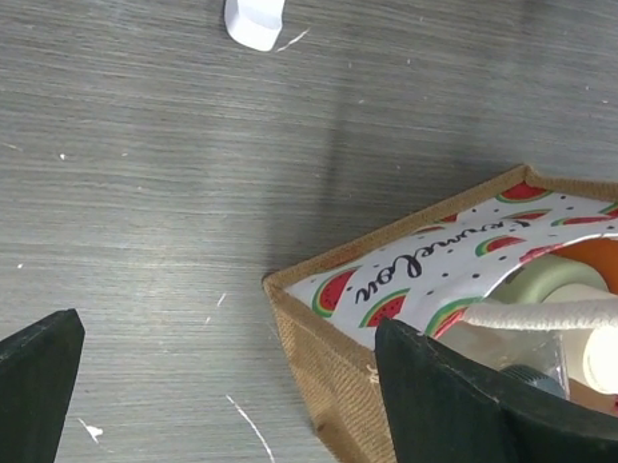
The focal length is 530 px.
The bag @ (325,324) sits 15.5cm from the gripper's fingertips.
